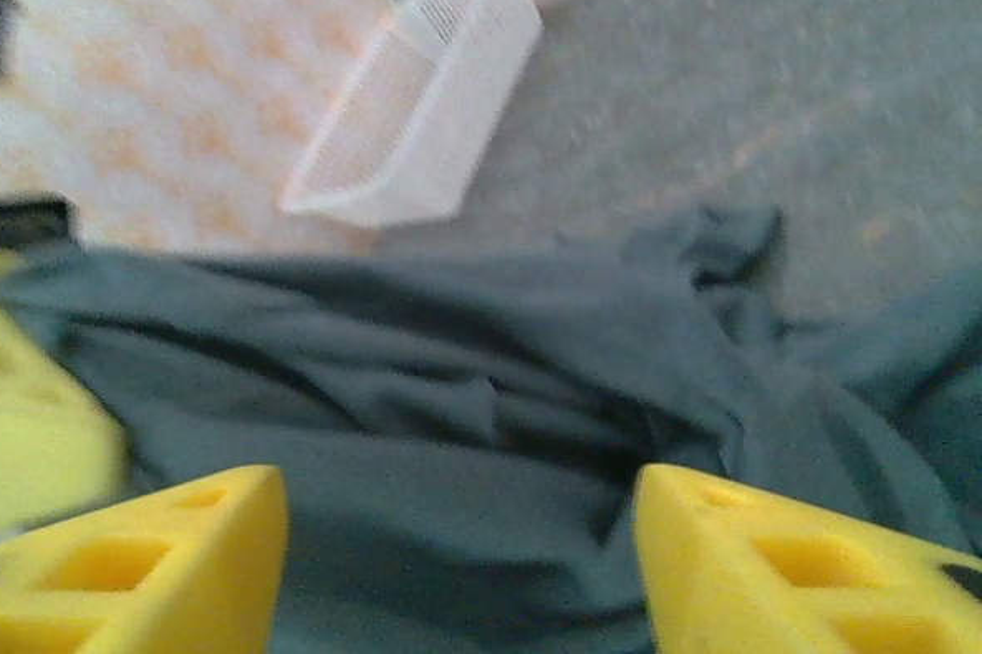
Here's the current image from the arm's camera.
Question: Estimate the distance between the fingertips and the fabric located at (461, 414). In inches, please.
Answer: 2.3 inches

